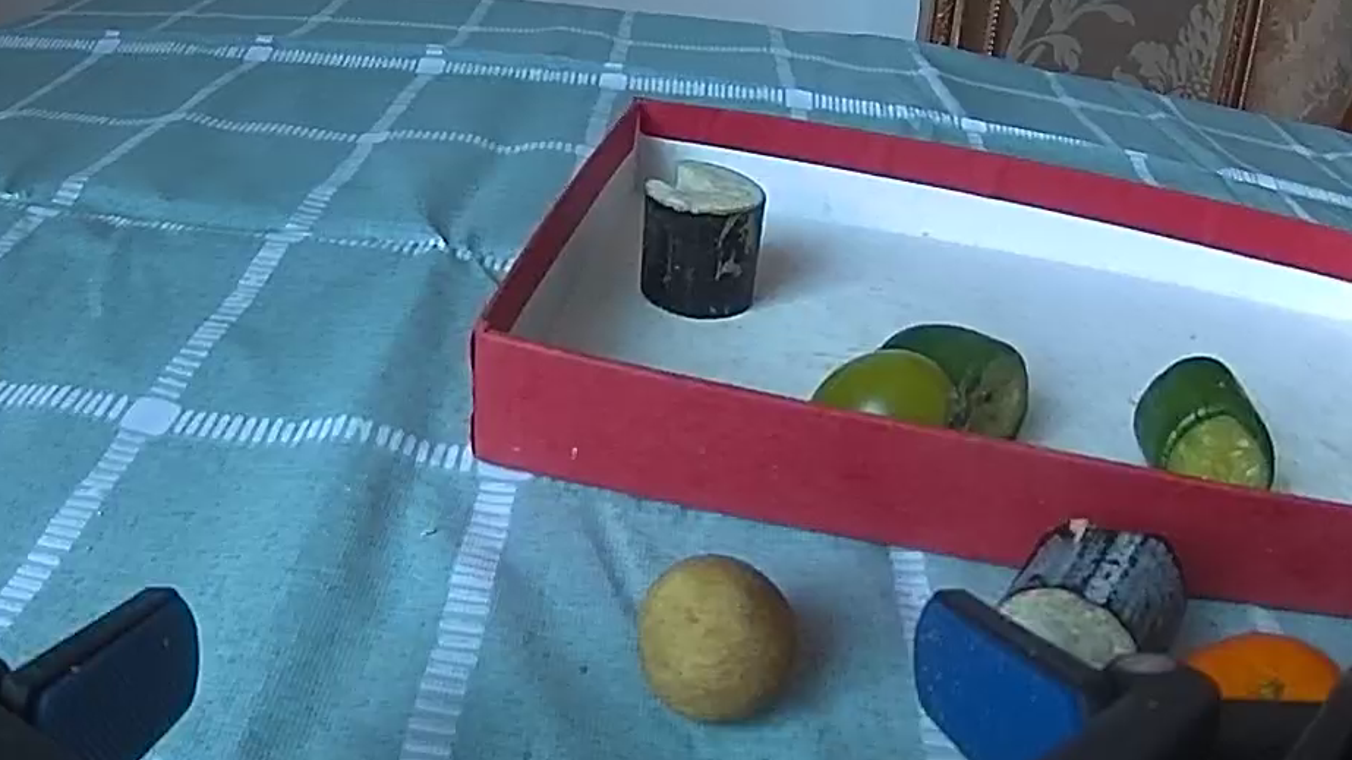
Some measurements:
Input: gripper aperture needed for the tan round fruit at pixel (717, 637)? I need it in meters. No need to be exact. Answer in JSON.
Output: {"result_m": 0.03}
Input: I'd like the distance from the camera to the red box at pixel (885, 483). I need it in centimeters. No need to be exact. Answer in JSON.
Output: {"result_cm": 22}
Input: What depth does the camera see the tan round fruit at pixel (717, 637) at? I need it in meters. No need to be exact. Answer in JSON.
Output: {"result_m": 0.17}
